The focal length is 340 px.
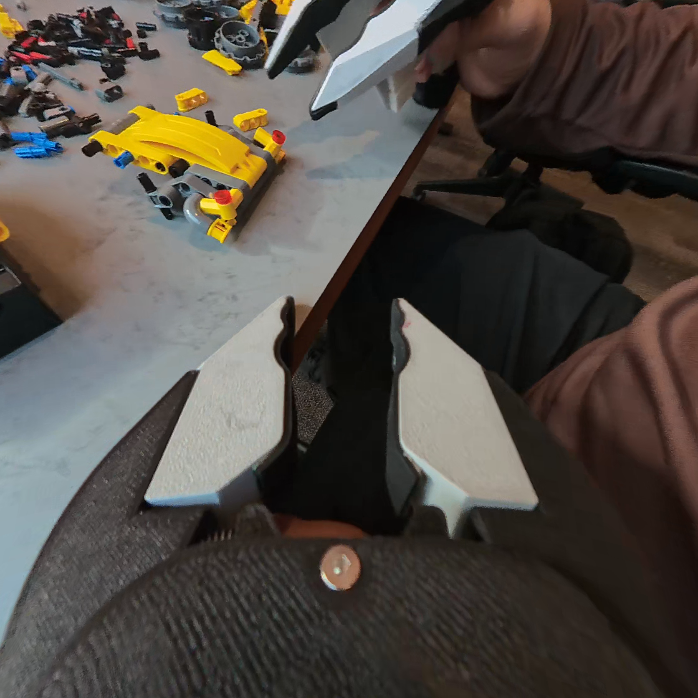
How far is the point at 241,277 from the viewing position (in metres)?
0.160

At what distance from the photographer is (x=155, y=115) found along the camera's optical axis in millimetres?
175

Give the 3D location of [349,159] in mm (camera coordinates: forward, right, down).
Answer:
(219, 0, -128)

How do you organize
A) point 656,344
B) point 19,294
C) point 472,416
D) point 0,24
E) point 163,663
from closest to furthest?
point 163,663
point 472,416
point 19,294
point 656,344
point 0,24

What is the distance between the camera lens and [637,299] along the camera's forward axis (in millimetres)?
304

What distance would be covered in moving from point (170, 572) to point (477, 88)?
1.086 ft

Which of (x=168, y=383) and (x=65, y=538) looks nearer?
(x=65, y=538)

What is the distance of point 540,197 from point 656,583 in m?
1.107

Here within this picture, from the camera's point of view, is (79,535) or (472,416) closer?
(79,535)

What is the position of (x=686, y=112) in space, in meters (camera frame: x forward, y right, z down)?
(0.238, 0.243, -0.171)

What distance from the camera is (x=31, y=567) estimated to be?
9.8 centimetres

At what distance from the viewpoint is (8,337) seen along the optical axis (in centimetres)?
12.3

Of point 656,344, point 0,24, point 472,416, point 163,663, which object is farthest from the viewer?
point 0,24

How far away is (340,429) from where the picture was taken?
27.8cm

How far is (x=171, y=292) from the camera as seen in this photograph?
0.150m

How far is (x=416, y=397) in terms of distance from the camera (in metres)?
0.086

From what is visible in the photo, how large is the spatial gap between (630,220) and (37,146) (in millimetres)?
1841

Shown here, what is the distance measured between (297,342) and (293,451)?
7.6 cm

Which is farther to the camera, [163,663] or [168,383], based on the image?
[168,383]

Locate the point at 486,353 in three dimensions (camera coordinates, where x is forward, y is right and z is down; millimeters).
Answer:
(274, 111, 3)

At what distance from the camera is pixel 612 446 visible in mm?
164

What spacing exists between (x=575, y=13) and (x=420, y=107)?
10.9 cm

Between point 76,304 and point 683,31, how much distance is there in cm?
40.0
